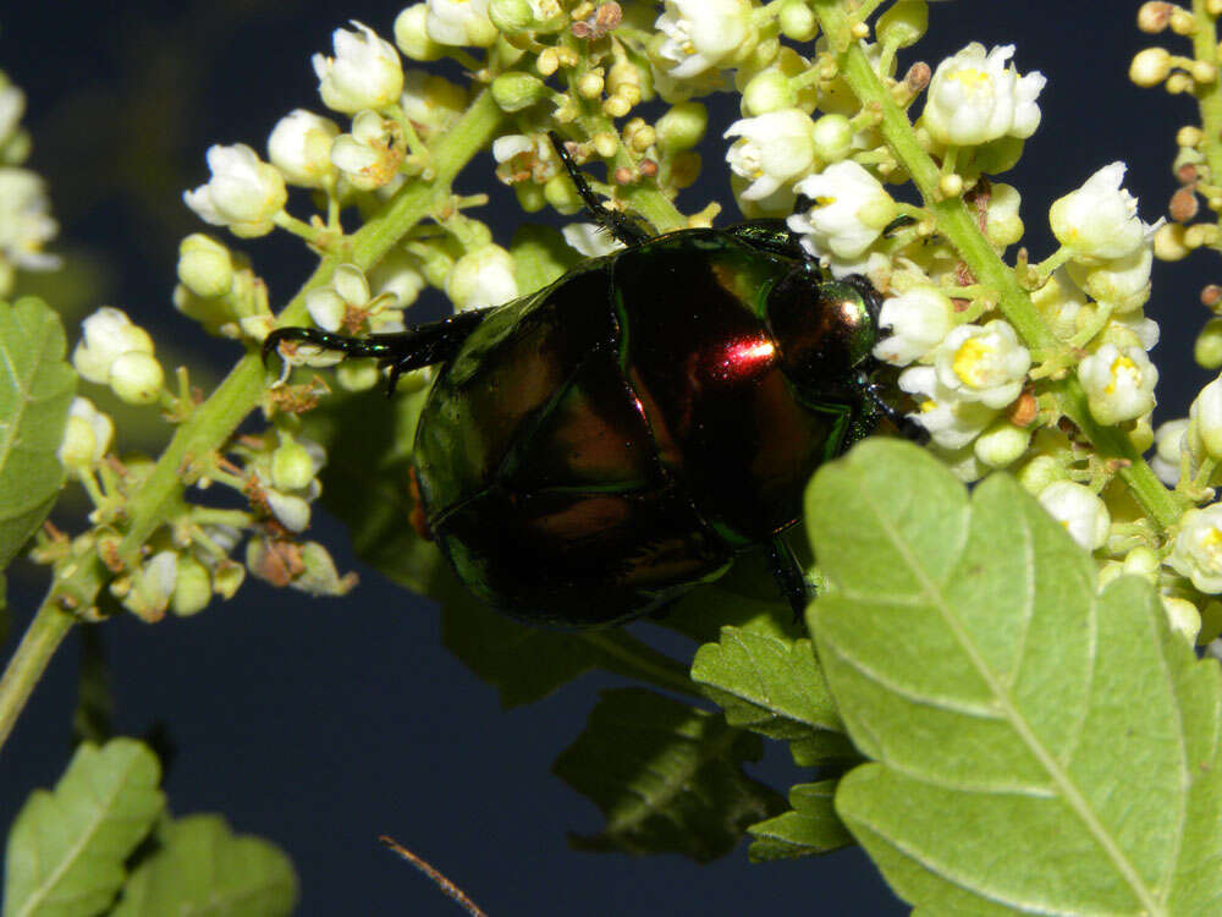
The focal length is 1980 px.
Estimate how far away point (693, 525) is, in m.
0.096
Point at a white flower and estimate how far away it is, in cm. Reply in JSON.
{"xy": [981, 98], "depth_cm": 8.2}
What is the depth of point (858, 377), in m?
0.093
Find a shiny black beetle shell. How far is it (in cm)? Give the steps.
Location: (642, 423)
Edge pixels: (440, 544), (865, 284)
Size in the image = √((865 - 440)² + (544 - 284)²) = 498 px
Actual size ≈ 2.4 cm
Depth = focal length × actual size / size in the image = 1980 × 2.4 / 498 = 9.5 cm
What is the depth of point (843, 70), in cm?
8.5
